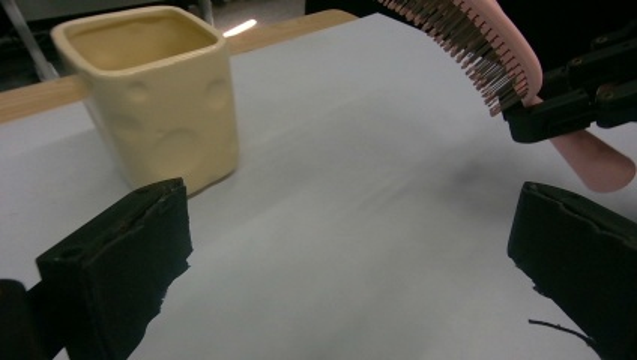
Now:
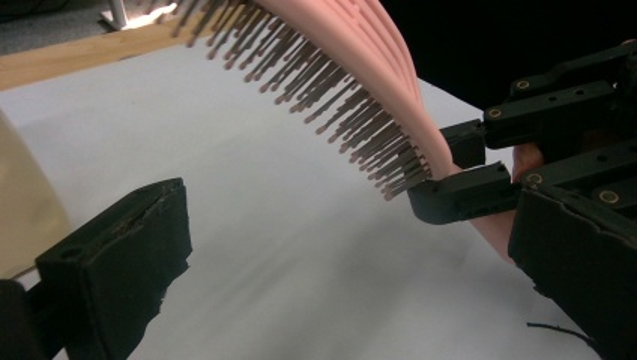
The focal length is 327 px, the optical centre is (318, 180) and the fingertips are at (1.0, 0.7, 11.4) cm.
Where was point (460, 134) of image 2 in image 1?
[550, 77]
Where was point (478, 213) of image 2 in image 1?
[563, 127]
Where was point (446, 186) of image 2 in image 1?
[538, 108]
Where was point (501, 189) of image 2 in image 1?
[581, 106]
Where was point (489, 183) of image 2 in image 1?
[572, 102]
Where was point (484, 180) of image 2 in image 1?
[568, 100]
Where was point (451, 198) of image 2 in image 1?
[542, 117]
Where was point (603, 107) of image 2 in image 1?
out of view
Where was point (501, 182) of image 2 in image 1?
[581, 101]
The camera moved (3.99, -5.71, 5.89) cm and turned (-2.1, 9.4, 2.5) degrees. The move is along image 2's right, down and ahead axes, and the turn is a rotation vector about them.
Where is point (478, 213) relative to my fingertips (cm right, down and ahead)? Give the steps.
Same point in image 1: (563, 127)
Lens distortion: small
Corrected for the turn = (563, 127) rotated by (2.1, -9.4, -2.5) degrees = (487, 112)
Disparity in y = 112 - 213 = -101 px
Pixels from centre = 112 - 180 = -68 px
Depth = (focal length * move down - pixels from centre * move ahead) / disparity = (327 * (-5.71) - (-68) * 5.89) / (-101) = (-1867.17 - (-400.52)) / (-101) = -1466.65 / (-101) = 14.5 cm
Right of the camera = (x - centre x) * depth / focal length = (478 - 318) * 14.5 / 327 = 7.1 cm
Down from the camera = (y - centre y) * depth / focal length = (213 - 180) * 14.5 / 327 = 1.5 cm
From the fingertips = (right, down, depth) - fingertips = (7.1, 1.5, 14.5) - (1.0, 0.7, 11.4) = (6.1, 0.8, 3.1) cm
Between the fingers? no
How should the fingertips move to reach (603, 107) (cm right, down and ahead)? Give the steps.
Same point in image 1: out of view, so can't triangulate
Depth: about 13.8 cm
Right of the camera = (x - centre x) * depth / focal length = (603 - 318) * 13.8 / 327 = 12.0 cm
Down from the camera = (y - centre y) * depth / focal length = (107 - 180) * 13.8 / 327 = -3.1 cm
From the fingertips = (right, down, depth) - fingertips = (12.0, -3.1, 13.8) - (1.0, 0.7, 11.4) = (11.0, -3.8, 2.4) cm
Between the fingers? no
